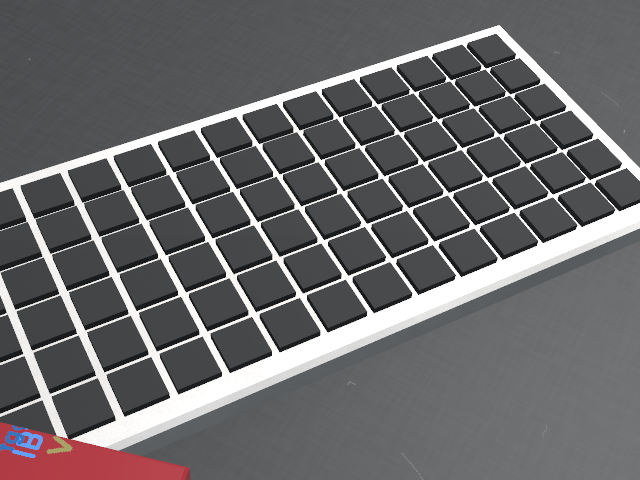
Q: I'd like to know the distance between pixel (173, 215) and the keyboard seen at (294, 240). (Unit: centimetres) A rough figure will do. Just the number.
A: 5
Q: How far does the camera sit from the keyboard seen at (294, 240) in centimetres? A rough figure will do. Just the number.
A: 37
Q: Now find how far pixel (430, 291) is from pixel (209, 231). (Unit: centimetres) A rough figure will do. Just the number.
A: 9
Q: How far back from the lens is pixel (430, 291) in centimetres? A rough figure will do. Just the number.
A: 36
Q: Measure pixel (478, 305) to pixel (128, 62), straight line. (Unit: centimetres) A rough figure will do. Just the number.
A: 20
Q: How far back is pixel (128, 62) relative to pixel (555, 217), as seen by the camera in centimetres? A rough figure will do. Just the number.
A: 7
